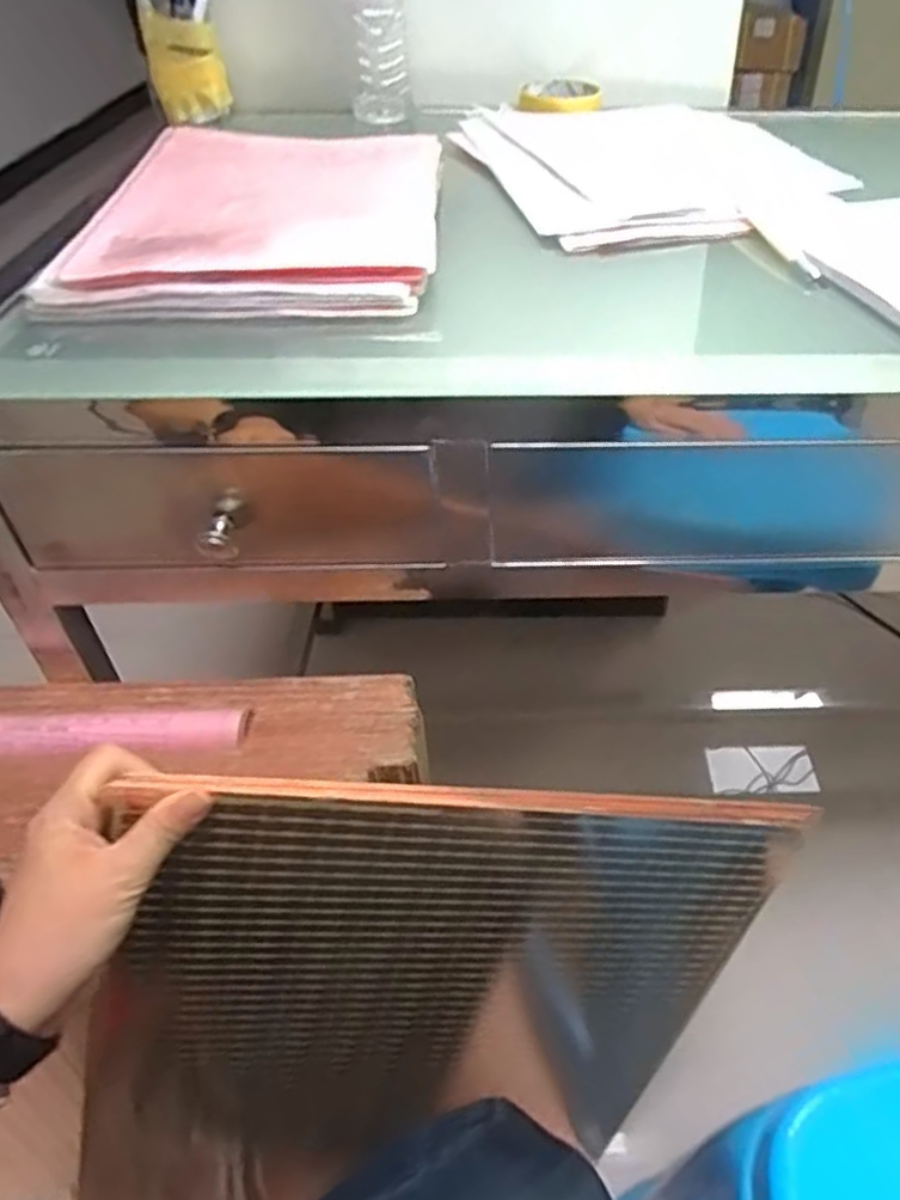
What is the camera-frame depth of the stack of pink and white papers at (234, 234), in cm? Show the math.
Opposite edges: (41, 271), (437, 268)
Actual size across the view ≈ 28.7 cm
Size in pixels = √((437 − 41)² + (271 − 268)²) = 396 px
Focal length ≈ 820 px
Distance from the camera = focal length × actual size ÷ size in pixels = 820 × 28.7 ÷ 396 = 59.4 cm
